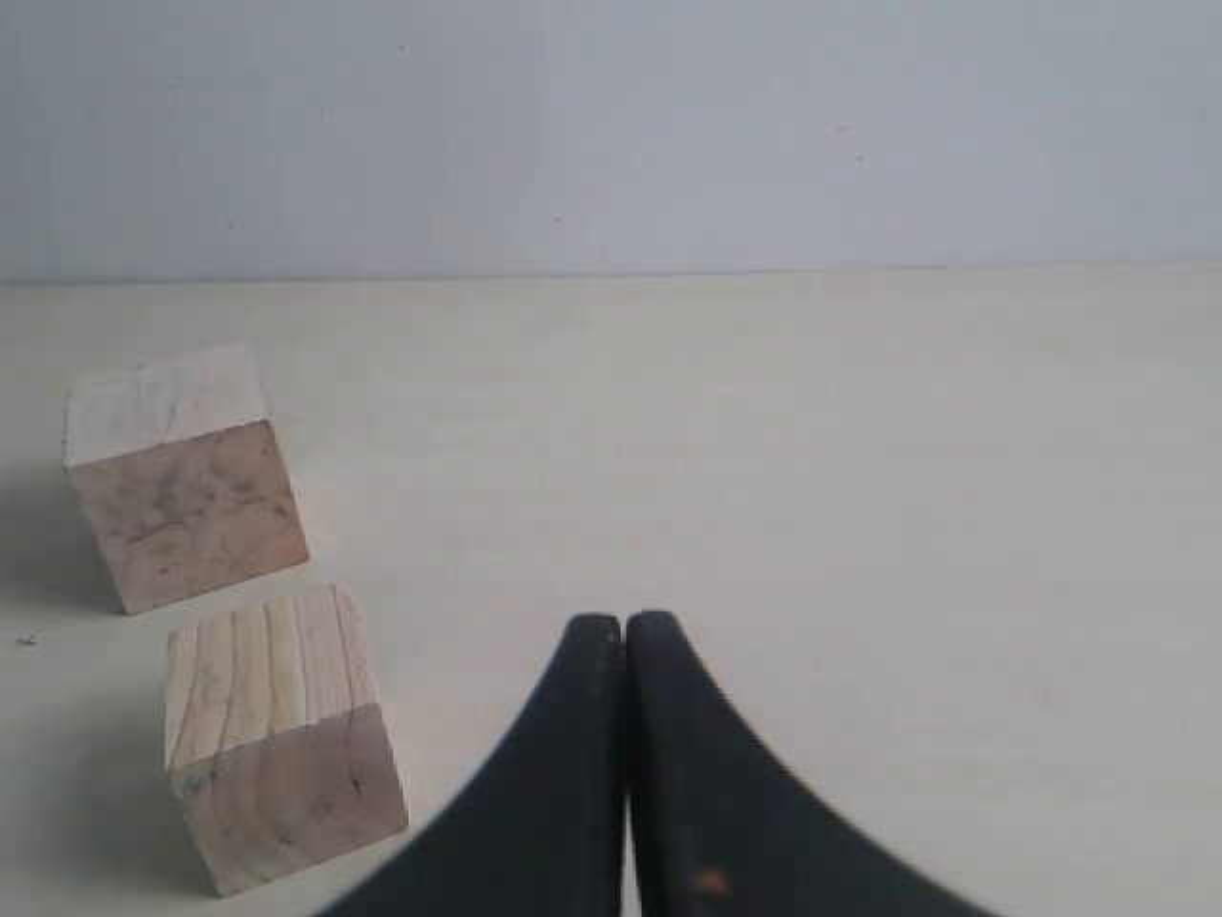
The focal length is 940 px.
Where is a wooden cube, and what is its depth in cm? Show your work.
Pixel: (277, 746)
Edges: (240, 609), (307, 864)
Size in the image = sqrt((307 - 240)^2 + (864 - 609)^2) = 264 px
True size: about 8.3 cm
Distance from the camera = focal length * true size / size in the image = 940 * 8.3 / 264 = 29.6 cm
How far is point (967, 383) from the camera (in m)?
0.534
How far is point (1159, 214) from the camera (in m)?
0.644
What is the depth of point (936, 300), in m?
0.622
